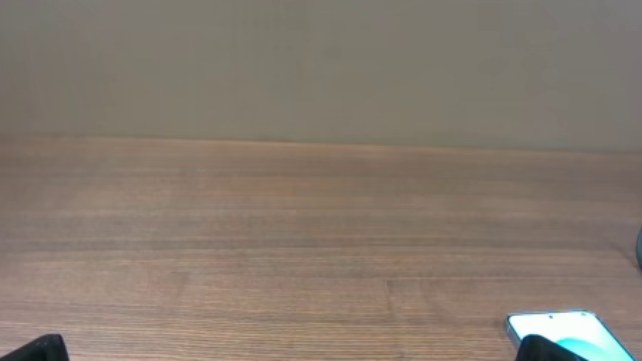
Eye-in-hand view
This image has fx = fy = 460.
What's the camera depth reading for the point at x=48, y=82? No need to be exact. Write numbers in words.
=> Fifty-nine centimetres
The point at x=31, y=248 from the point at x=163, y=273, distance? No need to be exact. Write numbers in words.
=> Thirteen centimetres
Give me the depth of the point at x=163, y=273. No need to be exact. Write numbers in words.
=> Thirty-eight centimetres
